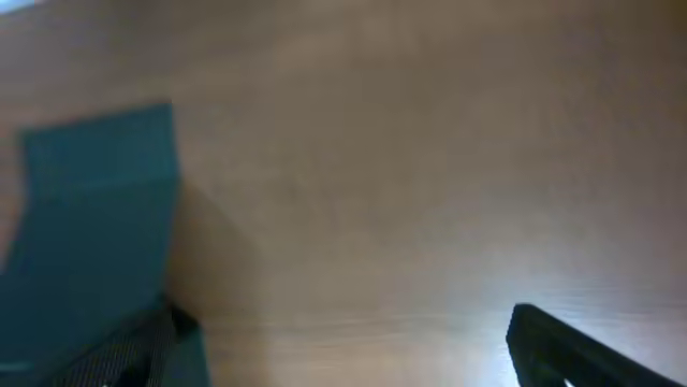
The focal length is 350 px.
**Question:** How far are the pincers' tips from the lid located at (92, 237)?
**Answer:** It measures 36.6 centimetres.

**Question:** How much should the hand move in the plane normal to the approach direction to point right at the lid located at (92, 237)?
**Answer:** The gripper should go 25.7 centimetres left and 11.9 centimetres down.

